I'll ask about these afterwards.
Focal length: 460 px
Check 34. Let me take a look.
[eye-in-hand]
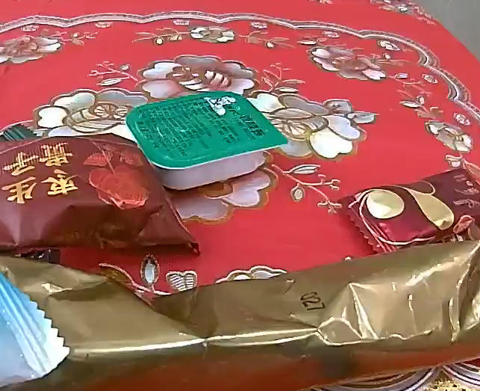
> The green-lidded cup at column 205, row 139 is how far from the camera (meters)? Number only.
0.167
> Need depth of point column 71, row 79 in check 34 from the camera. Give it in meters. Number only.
0.224
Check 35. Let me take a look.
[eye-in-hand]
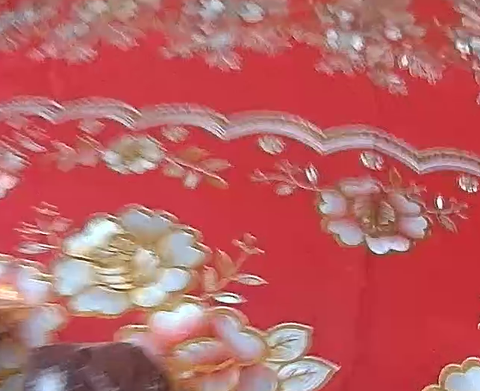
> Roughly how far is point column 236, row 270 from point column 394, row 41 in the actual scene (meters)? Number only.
0.214
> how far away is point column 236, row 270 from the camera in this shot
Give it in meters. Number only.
0.176
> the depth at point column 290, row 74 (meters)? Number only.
0.267
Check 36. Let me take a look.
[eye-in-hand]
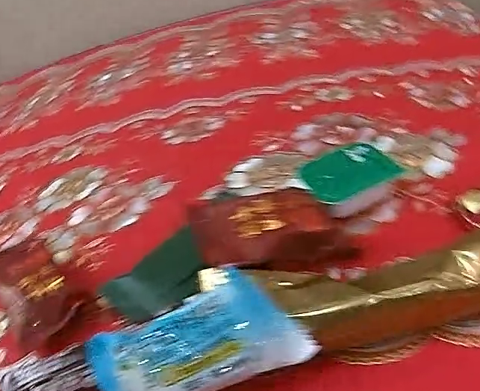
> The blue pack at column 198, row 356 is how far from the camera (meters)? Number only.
0.161
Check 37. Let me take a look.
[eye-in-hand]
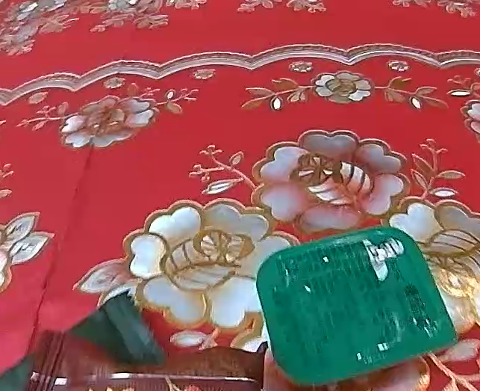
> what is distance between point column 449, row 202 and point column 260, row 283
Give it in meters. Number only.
0.087
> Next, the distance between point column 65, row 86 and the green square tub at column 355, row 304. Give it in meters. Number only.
0.208
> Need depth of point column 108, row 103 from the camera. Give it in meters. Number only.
0.232
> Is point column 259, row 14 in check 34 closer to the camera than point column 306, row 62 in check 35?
no
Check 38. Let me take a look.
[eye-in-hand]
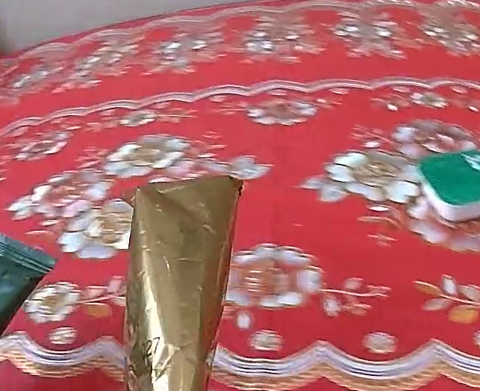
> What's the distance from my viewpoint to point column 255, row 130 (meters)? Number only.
0.329
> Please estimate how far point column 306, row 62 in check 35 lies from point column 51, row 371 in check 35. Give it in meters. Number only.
0.230
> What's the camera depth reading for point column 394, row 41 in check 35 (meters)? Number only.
0.297
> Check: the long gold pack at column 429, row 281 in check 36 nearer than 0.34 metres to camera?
yes
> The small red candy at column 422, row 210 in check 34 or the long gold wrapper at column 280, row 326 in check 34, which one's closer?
long gold wrapper
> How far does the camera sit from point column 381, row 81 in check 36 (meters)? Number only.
0.364
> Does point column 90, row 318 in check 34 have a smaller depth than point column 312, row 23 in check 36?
yes
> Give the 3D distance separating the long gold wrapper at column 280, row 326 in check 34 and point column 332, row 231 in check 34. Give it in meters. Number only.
0.069
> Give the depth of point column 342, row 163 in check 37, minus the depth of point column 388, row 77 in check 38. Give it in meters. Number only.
-0.190
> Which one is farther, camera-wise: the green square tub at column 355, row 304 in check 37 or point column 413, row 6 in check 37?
point column 413, row 6 in check 37
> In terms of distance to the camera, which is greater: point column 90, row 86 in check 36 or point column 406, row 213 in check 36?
point column 90, row 86 in check 36
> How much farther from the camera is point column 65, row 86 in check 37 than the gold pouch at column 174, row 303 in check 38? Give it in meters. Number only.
0.140
